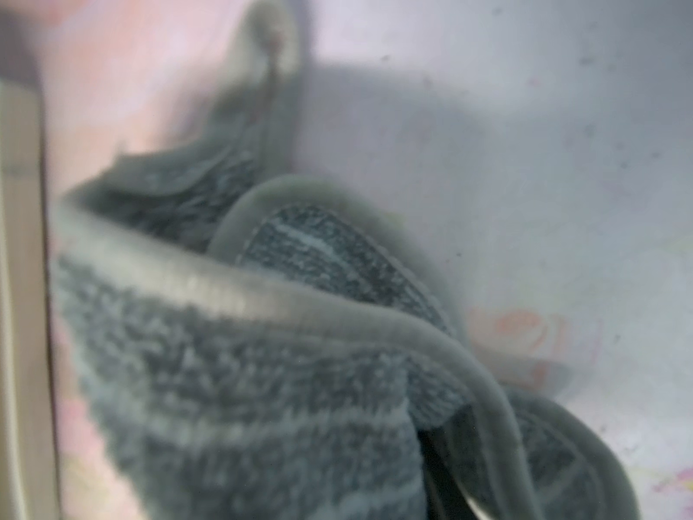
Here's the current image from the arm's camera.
Prompt: In the actual world, the surface at column 596, row 136 is how far from the surface at column 16, row 299?
Response: Estimated: 14.9 cm.

Prompt: In the actual world, the surface at column 617, row 49 is how far from the surface at column 539, row 237?
Response: Estimated: 4.1 cm.

Prompt: In the actual world, the surface at column 526, row 189 is how far from the surface at column 151, row 71?
Response: Estimated: 9.3 cm.

Prompt: I'd like the distance from the camera to the surface at column 617, row 49.
Response: 6.7 cm from the camera.

Prompt: Estimate the camera's range to the surface at column 596, row 136.
Response: 7.2 cm, roughly.

Prompt: Tell me how far into the scene the surface at column 151, row 71 sits, measured from the camera.
Response: It's about 6.5 cm away.

Prompt: Find the depth of the surface at column 638, row 154.
Response: Roughly 7.4 cm.

Prompt: distance camera the surface at column 539, row 237
Response: Its depth is about 7.9 cm.

